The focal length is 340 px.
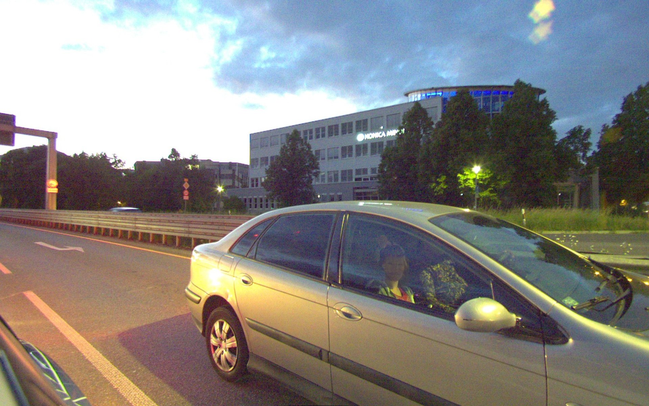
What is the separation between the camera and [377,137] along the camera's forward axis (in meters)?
49.8

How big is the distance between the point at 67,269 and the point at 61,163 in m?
57.3

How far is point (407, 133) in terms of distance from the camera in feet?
116

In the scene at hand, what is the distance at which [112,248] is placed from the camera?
11.9 metres

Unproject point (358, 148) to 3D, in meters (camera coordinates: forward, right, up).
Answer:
(51.68, 6.03, 7.92)

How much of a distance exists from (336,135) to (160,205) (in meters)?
35.0

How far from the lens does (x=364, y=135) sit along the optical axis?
51.0m

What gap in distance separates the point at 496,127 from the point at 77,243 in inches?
1275

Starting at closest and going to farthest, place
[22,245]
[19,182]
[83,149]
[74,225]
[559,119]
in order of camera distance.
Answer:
[22,245] → [74,225] → [559,119] → [83,149] → [19,182]

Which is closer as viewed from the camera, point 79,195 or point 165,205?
point 79,195

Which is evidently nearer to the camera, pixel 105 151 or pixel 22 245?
pixel 22 245

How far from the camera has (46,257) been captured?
9.93 metres

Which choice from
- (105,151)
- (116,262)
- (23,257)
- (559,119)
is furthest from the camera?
(105,151)

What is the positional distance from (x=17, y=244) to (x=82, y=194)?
4569 centimetres

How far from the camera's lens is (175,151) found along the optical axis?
65312 millimetres

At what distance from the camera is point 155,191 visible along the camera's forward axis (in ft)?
204

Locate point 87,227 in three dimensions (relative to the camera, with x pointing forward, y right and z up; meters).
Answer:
(18.62, -12.81, -1.38)

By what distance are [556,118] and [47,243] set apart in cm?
3630

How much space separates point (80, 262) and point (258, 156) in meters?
56.8

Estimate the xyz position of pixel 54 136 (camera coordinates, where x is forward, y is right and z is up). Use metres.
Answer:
(25.20, -19.79, 4.73)

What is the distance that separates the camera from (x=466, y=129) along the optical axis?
28.7 m

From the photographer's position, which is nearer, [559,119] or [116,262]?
[116,262]

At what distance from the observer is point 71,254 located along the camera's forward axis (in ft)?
34.0
